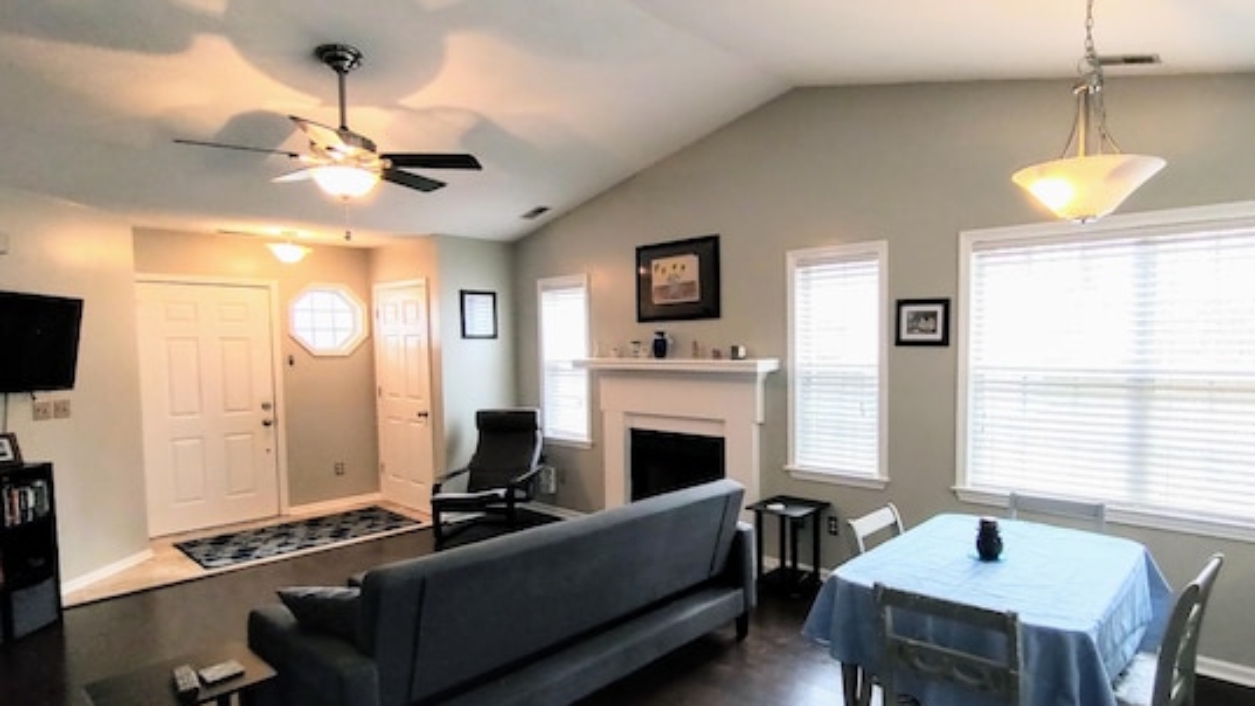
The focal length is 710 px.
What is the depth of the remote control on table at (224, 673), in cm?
231.4
